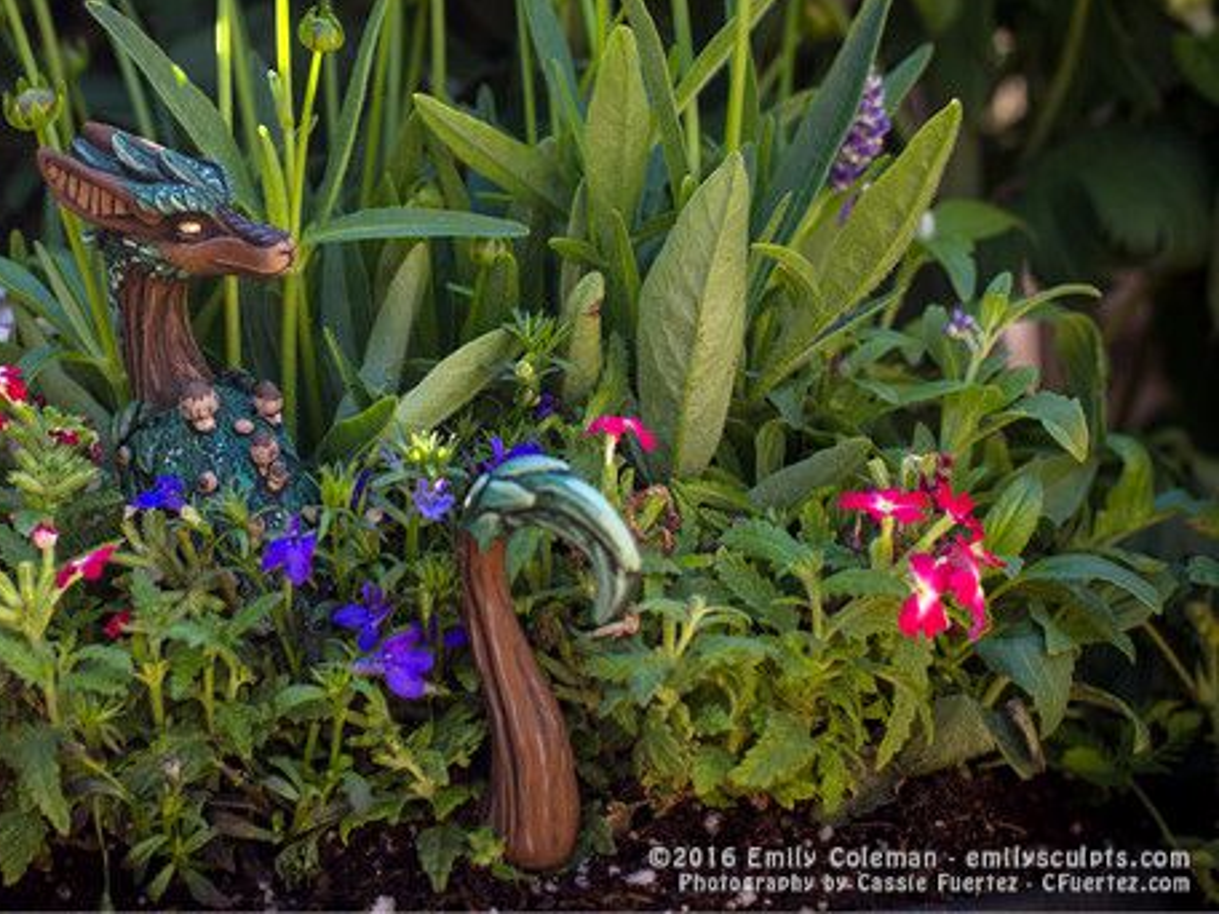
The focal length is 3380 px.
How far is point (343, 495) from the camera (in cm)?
80.6
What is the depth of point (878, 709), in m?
0.813
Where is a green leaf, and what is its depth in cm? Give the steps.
Position in the image: (696, 319)
Endpoints: (674, 471), (731, 156)
Apparent span = √((731 - 674)² + (471 - 156)²) = 320 px
Actual span ≈ 7.8 cm
Distance from the camera = focal length × actual span / apparent span = 3380 × 7.8 / 320 = 82.4 cm
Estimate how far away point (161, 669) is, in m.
0.783
